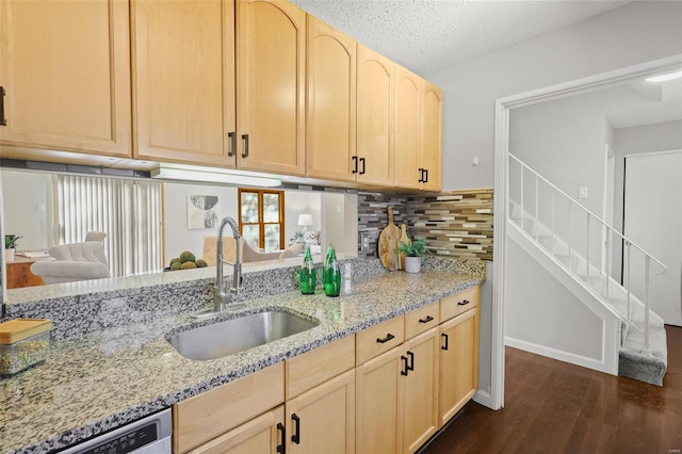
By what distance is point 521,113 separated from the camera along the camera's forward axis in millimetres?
3590

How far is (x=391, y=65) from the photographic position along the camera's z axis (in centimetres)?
205

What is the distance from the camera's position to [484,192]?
2342mm

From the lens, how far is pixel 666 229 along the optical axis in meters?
3.84

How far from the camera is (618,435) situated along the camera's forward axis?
2006mm

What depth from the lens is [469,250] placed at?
2428 mm

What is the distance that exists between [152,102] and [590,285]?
12.1 ft

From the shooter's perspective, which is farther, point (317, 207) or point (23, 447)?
point (317, 207)

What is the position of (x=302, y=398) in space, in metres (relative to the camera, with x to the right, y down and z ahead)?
(-0.13, 0.58, 1.15)

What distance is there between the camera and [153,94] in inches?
45.1

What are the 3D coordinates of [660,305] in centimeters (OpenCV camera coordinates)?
(368, 90, 393)

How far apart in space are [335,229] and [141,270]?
4.05ft

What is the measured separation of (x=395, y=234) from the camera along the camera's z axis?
2.55 meters

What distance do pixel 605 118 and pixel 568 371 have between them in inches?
94.0

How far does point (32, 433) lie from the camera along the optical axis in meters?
0.66

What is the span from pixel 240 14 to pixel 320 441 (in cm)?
165

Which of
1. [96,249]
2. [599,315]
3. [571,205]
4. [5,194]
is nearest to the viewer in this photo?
[5,194]

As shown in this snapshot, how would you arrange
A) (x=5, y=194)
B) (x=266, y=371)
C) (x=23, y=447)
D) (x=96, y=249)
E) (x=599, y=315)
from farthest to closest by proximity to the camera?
1. (x=599, y=315)
2. (x=96, y=249)
3. (x=5, y=194)
4. (x=266, y=371)
5. (x=23, y=447)

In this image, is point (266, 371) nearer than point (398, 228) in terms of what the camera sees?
Yes

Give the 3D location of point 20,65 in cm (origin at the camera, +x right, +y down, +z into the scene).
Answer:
(-86, -43, 91)

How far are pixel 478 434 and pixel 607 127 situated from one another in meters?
3.32

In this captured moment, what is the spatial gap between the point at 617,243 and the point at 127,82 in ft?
16.8
